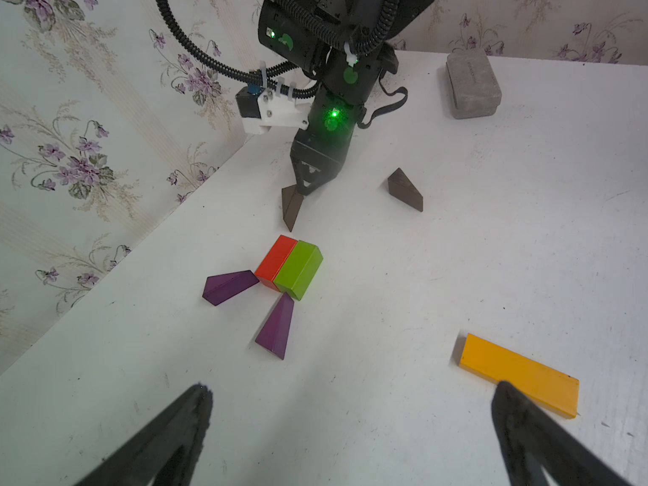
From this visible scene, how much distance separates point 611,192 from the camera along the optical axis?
31.2 centimetres

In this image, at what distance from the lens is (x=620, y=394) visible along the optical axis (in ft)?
0.718

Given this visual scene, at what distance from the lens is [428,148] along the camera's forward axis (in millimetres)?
437

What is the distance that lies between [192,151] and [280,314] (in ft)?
1.252

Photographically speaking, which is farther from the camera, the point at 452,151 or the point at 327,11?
the point at 452,151

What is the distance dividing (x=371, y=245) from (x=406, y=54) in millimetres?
492

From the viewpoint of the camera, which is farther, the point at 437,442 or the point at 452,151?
the point at 452,151

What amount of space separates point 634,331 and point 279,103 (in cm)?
42.6

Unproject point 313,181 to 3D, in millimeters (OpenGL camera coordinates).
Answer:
(-14, 83, -412)

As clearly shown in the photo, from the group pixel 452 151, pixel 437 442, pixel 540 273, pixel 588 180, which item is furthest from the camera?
pixel 452 151

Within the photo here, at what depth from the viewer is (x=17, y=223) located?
1.358 feet

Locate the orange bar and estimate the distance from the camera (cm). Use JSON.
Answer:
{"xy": [517, 372], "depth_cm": 23.8}

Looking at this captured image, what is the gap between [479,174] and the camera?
38.1 centimetres

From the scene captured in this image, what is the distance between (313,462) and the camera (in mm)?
261

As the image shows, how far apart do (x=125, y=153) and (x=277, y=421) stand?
1.451ft

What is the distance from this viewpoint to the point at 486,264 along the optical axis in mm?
310

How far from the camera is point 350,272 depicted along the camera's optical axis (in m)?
0.356

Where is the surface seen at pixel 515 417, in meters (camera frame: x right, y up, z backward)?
(0.055, -0.047, -0.078)
